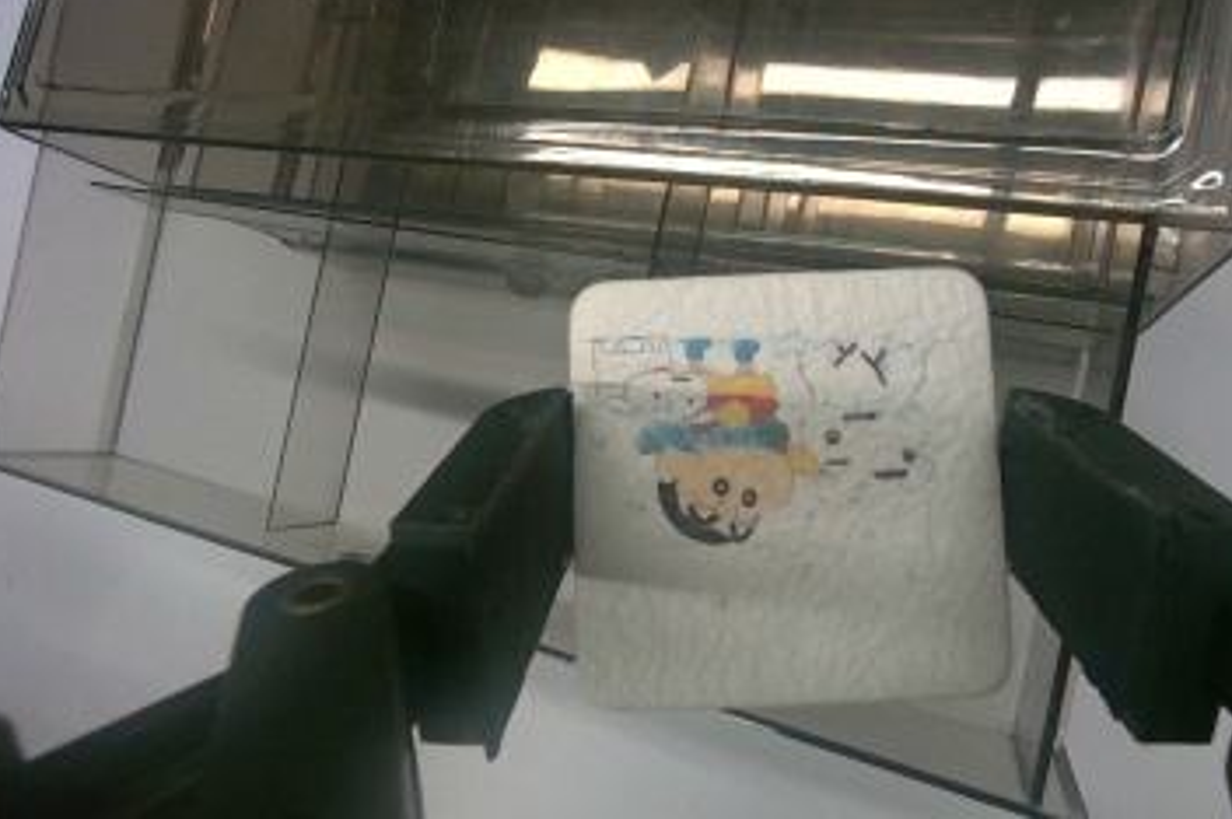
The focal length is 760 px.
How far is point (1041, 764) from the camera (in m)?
0.094
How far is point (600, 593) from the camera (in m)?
0.086
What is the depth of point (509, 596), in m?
0.070
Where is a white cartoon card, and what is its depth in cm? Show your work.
Position in the image: (789, 533)
Edge pixels: (779, 274), (795, 701)
Apparent size = √((795 - 779)² + (701 - 274)²) = 427 px
True size ≈ 4.8 cm
Depth = focal length × true size / apparent size = 760 × 4.8 / 427 = 8.5 cm
